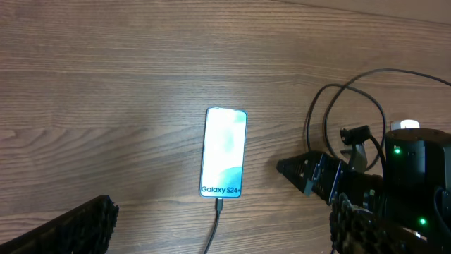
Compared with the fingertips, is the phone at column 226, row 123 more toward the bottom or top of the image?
top
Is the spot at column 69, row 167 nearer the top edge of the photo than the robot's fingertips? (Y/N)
Y
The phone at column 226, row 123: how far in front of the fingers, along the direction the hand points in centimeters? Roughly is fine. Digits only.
31
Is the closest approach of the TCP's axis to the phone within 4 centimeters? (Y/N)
N
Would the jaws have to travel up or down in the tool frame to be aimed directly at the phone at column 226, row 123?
down
